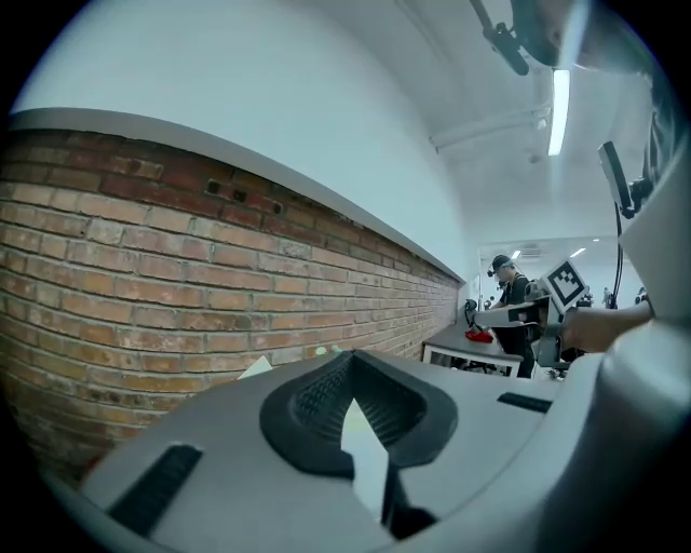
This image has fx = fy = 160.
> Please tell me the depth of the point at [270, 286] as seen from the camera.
46.1 cm from the camera.
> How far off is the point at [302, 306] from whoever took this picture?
It's roughly 53.7 cm from the lens.
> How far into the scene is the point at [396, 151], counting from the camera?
About 76.0 cm from the camera.
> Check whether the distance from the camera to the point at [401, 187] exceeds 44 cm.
Yes.
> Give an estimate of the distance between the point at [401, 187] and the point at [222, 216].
Estimated: 77.8 cm.
